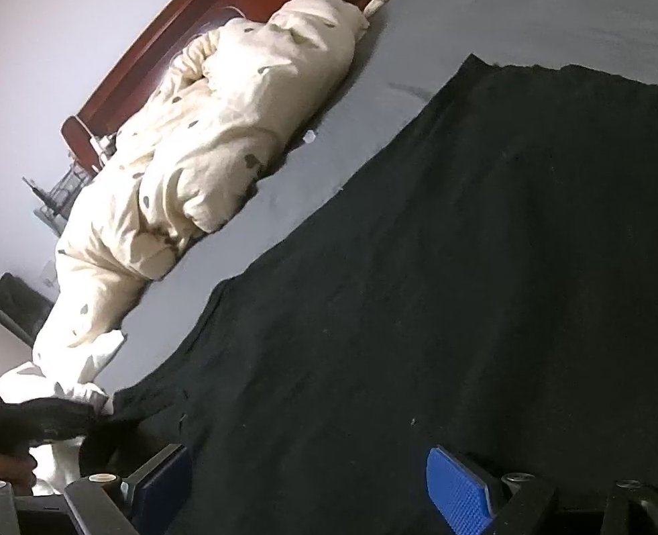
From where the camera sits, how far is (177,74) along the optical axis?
1258 millimetres

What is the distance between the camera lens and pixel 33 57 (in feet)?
5.997

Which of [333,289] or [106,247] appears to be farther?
[106,247]

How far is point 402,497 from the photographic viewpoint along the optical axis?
0.530 ft

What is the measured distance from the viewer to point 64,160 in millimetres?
2075

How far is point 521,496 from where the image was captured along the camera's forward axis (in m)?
0.080

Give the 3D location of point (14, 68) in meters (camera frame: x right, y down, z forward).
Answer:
(-1.412, -0.966, 1.840)

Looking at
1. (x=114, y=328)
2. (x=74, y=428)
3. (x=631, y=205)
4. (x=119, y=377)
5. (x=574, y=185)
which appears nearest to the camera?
(x=631, y=205)

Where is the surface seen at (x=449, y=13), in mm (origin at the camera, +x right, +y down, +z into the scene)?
(182, -388, 677)

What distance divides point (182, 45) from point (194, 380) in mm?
1790

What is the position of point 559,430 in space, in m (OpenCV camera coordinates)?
(0.071, 0.048, 0.136)

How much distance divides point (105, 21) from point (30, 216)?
1.045 meters

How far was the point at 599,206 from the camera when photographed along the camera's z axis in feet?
0.620

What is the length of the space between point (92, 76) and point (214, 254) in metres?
1.716

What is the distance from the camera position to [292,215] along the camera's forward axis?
51.8 centimetres

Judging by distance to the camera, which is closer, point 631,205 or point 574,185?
point 631,205

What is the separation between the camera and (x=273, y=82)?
75.5 centimetres

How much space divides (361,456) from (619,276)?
123 millimetres

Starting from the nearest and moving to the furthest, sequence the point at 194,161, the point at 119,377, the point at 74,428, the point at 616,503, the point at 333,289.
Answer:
1. the point at 616,503
2. the point at 333,289
3. the point at 74,428
4. the point at 119,377
5. the point at 194,161

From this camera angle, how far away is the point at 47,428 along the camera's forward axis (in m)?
0.345

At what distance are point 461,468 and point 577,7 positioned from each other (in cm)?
41.7

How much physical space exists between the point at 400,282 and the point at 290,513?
0.429 feet

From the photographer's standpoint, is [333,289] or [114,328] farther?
[114,328]
